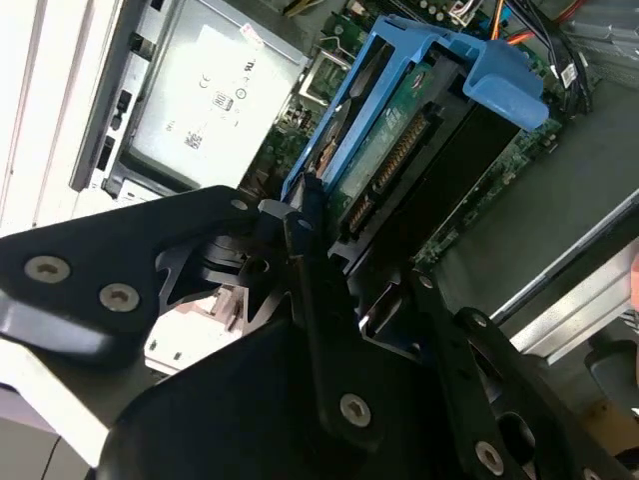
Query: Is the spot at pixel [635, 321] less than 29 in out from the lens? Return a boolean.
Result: true
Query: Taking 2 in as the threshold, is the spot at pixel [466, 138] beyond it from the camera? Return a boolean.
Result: true
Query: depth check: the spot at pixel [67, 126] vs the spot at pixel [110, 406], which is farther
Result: spot at pixel [67, 126]
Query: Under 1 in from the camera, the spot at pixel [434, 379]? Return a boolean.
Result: false
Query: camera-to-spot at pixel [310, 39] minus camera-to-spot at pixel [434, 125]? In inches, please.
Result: 8.2
